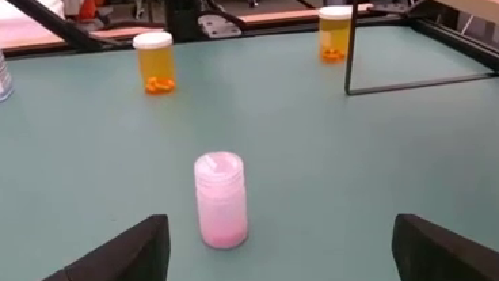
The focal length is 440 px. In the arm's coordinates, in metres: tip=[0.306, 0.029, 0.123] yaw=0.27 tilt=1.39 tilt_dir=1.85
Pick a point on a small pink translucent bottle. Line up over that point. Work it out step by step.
Small pink translucent bottle: at (218, 200)
Spot straight below the gripper: below the picture
Offset right in the picture ≈ -0.029 m
Offset up in the picture ≈ 0.143 m
Picture right, in the arm's axes = (cos(yaw), sin(yaw)) = (cos(0.27), sin(0.27)) = (0.964, 0.267)
Picture up, in the arm's axes = (-sin(yaw), cos(yaw)) = (-0.267, 0.964)
Move = offset right · picture right + offset up · picture up = -0.029 · (0.964, 0.267) + 0.143 · (-0.267, 0.964) = (-0.066, 0.130) m
Goal = tip + move = (0.306, 0.029) + (-0.066, 0.130) = (0.240, 0.159) m
Distance to move = √((-0.066)² + 0.130²) = 0.146 m
Lined up already (within 0.02 m)? 0.146 ≥ 0.02, so no
